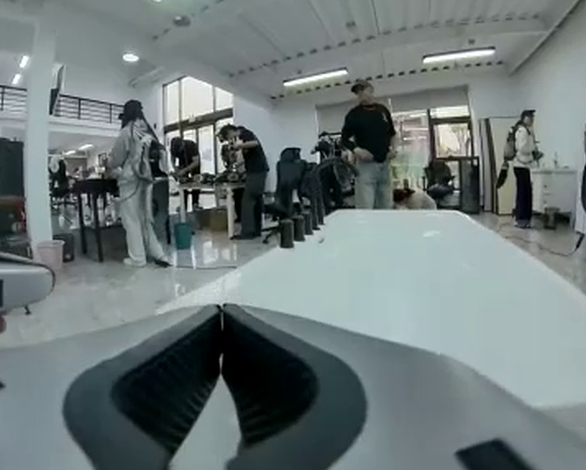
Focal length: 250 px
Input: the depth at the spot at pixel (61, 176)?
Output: 356.9 centimeters
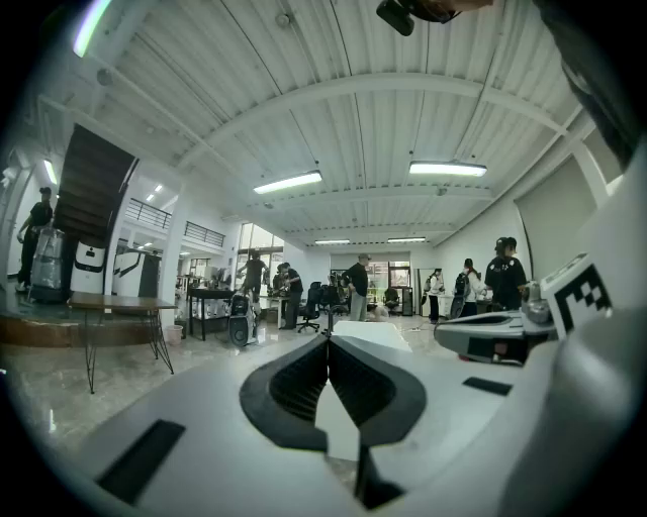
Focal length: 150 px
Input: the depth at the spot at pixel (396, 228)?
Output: 433.8 centimeters
